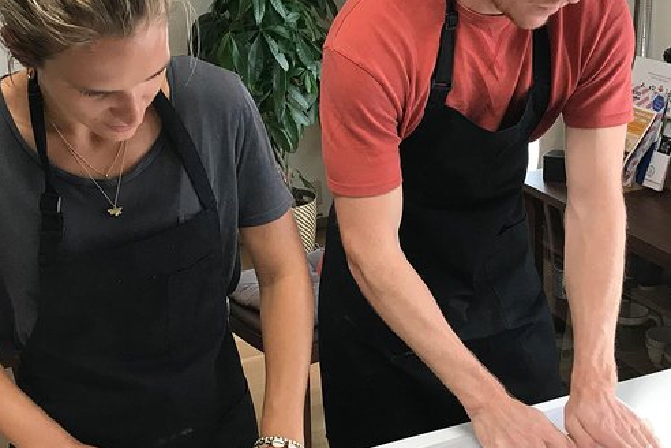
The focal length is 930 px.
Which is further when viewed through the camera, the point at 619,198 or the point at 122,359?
the point at 619,198

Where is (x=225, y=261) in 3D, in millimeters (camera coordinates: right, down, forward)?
(-152, 52, 1287)

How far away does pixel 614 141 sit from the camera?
1.46 meters

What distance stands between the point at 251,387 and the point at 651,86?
155cm

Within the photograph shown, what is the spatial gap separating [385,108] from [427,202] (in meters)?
0.24

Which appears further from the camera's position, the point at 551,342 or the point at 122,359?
the point at 551,342

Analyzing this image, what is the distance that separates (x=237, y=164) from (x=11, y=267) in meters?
0.32

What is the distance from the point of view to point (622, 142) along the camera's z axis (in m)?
1.48

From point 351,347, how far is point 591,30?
64 cm

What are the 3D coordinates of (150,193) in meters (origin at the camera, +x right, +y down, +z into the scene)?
(-0.24, -0.04, 1.19)

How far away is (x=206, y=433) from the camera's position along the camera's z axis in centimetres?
132

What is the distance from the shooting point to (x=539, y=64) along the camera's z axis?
4.66 feet

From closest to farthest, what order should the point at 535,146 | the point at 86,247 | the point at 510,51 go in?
1. the point at 86,247
2. the point at 510,51
3. the point at 535,146

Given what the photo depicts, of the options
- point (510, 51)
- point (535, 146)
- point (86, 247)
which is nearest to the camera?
point (86, 247)

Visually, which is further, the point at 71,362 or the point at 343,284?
the point at 343,284

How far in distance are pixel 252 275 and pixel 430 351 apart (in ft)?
4.42

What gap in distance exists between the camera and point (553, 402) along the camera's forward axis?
1344 millimetres

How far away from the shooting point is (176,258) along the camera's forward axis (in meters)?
1.21

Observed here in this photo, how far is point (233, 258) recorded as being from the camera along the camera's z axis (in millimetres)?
1315

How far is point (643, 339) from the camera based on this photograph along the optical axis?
2.40 metres

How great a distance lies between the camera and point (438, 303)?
4.98 ft

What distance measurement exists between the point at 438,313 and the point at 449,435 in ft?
0.55

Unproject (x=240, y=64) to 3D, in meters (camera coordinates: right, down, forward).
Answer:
(-0.38, -0.64, 3.75)
